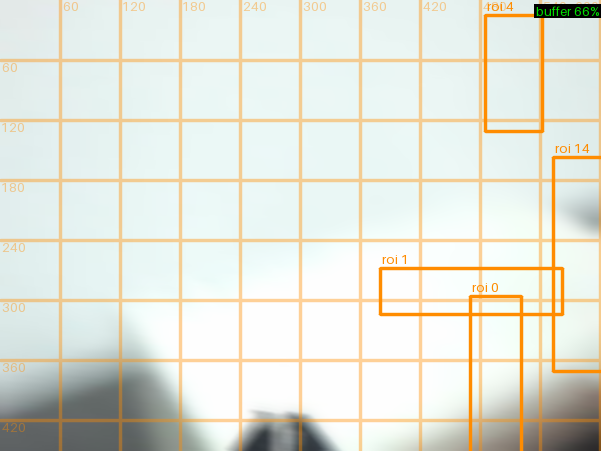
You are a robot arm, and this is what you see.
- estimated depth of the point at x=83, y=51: 650 mm
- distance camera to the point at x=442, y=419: 338 mm
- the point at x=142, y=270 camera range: 754 mm
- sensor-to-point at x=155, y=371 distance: 409 mm
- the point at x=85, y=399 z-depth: 716 mm
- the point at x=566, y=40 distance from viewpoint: 905 mm
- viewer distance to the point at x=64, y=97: 655 mm
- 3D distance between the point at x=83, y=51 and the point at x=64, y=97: 47 mm
